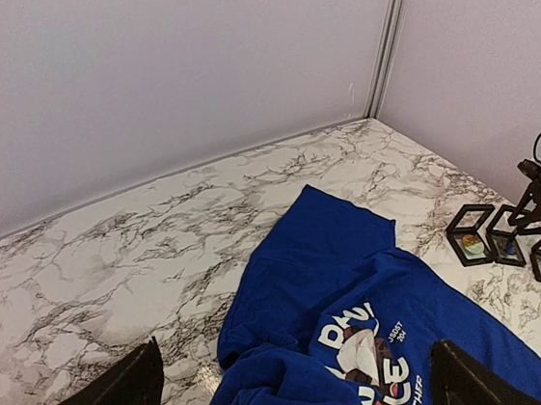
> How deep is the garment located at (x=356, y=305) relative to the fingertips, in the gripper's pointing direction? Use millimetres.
Roughly 223 mm ahead of the tips.
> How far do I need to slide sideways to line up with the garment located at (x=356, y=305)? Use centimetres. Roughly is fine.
My estimate is 7 cm to the right.
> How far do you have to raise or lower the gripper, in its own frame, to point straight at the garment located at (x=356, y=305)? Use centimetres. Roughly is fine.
It's 19 cm down.
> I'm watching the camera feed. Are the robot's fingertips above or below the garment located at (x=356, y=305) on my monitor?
The robot's fingertips appear below the garment located at (x=356, y=305) in the 2D image.
